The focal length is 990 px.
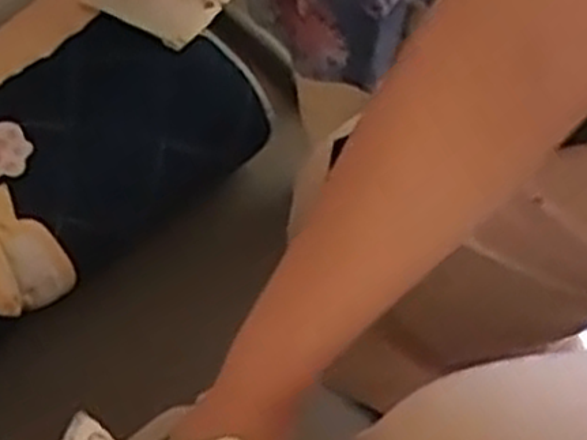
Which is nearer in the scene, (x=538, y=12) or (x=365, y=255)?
(x=538, y=12)

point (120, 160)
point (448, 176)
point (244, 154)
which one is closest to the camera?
point (448, 176)

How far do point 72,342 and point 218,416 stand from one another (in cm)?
50.9

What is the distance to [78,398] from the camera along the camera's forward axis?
1010 millimetres

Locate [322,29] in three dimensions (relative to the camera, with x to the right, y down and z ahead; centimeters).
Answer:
(2.2, -15.9, 85.8)

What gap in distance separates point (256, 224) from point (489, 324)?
0.480 m

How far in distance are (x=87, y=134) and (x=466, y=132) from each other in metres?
0.586

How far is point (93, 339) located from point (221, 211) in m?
0.196

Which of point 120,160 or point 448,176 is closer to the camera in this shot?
point 448,176

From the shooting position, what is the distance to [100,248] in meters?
0.995

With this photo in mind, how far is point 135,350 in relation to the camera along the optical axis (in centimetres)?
104.1

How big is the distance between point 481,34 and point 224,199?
679mm

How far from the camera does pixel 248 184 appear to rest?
3.567ft

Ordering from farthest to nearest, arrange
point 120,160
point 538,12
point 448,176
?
point 120,160, point 448,176, point 538,12

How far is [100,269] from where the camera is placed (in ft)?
3.364

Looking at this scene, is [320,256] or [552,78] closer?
[552,78]

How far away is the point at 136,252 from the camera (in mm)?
1049

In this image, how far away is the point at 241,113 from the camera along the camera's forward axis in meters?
1.048

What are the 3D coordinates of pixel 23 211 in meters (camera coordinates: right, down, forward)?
(-0.258, -0.009, 0.929)

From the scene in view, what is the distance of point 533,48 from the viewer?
16.18 inches

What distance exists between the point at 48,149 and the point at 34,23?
17.2 centimetres

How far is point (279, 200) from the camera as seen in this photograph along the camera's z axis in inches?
42.99

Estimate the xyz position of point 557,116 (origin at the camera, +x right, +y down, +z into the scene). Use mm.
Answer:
(107, -42, 433)
